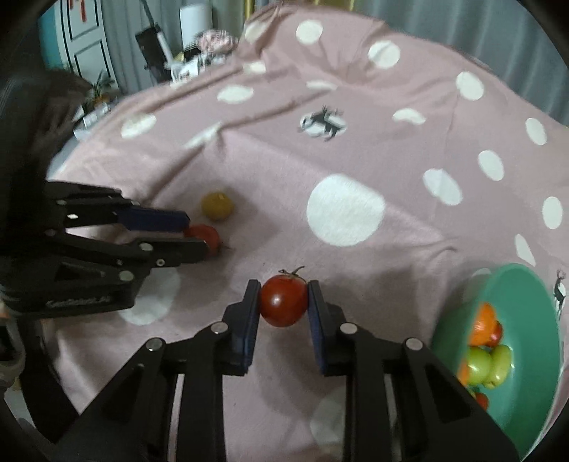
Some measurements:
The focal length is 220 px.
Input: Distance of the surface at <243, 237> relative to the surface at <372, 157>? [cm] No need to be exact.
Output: My estimate is 19 cm.
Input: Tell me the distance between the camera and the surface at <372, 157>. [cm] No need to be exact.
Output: The surface at <372, 157> sits about 26 cm away.
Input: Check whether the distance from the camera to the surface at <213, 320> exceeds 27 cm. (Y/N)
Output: N.
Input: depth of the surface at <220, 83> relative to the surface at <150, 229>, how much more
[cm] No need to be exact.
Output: 23 cm behind.
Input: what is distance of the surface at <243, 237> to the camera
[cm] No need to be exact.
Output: Approximately 19 cm.
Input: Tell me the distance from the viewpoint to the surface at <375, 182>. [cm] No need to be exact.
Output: 23 cm from the camera.
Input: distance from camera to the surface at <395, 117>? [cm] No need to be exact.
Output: Maybe 33 cm.
